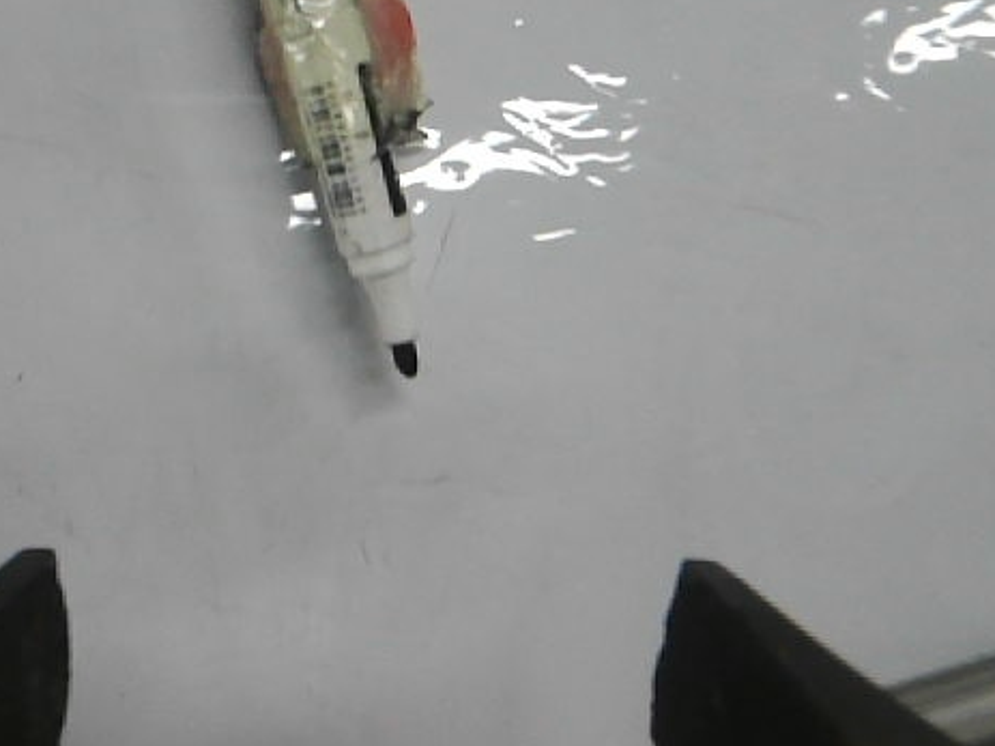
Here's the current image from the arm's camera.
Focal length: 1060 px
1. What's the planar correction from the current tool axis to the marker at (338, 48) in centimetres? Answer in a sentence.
Centering the claw on the marker at (338, 48) means moving it 0.3 centimetres to the left and 5.2 centimetres up.
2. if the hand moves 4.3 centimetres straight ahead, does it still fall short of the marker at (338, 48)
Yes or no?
yes
